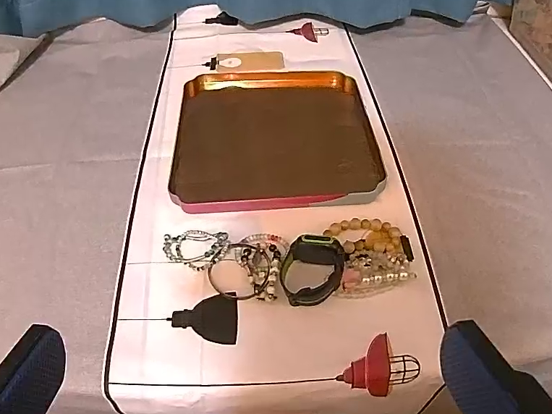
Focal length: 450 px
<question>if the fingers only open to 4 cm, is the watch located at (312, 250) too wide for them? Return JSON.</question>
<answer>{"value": true}</answer>
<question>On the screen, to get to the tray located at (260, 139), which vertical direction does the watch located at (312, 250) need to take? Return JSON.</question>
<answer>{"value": "up"}</answer>
